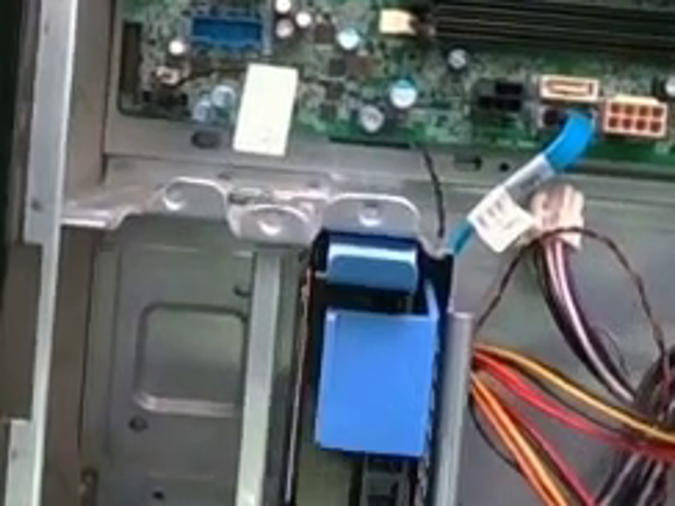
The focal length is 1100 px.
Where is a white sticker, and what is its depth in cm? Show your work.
Pixel: (272, 87)
Edges: (258, 152), (274, 67)
Size in the image = sqrt((274 - 258)**2 + (152 - 67)**2) = 86 px
Physical size ~ 2.3 cm
Depth = focal length * physical size / size in the image = 1100 * 2.3 / 86 = 29.4 cm
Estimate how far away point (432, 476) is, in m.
0.213
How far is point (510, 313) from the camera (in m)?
0.349
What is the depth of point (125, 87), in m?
0.339
